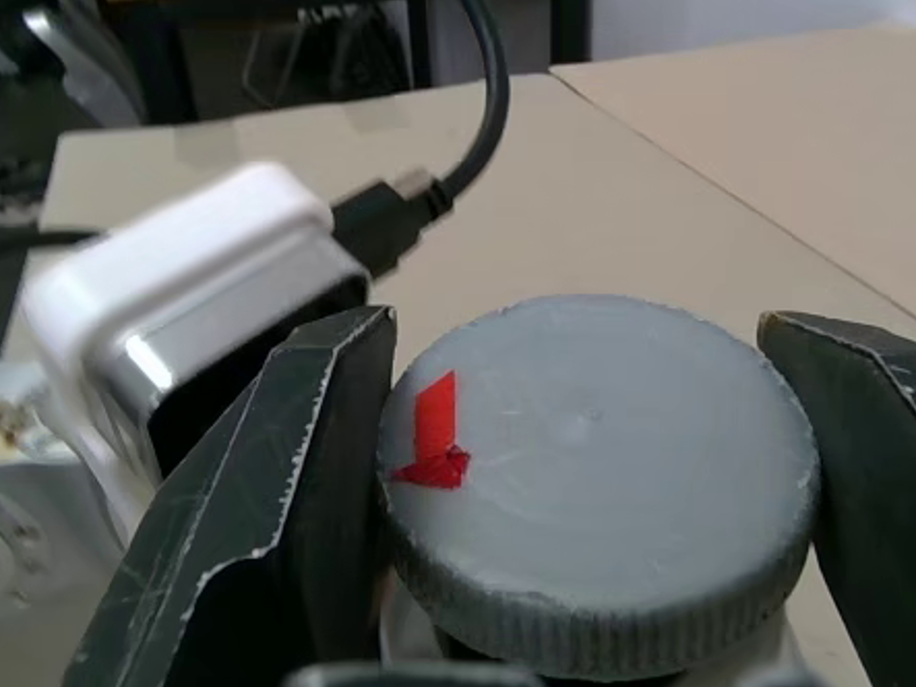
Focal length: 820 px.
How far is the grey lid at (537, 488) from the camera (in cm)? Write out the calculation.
True span ≈ 4.3 cm
Edges: (381, 488), (817, 488)
Span in the image = 817 - 381 = 436 px
Depth = focal length · true span / span in the image = 820 · 4.3 / 436 = 8.1 cm
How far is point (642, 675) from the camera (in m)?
0.070
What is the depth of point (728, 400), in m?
0.088
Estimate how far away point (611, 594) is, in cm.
6.9
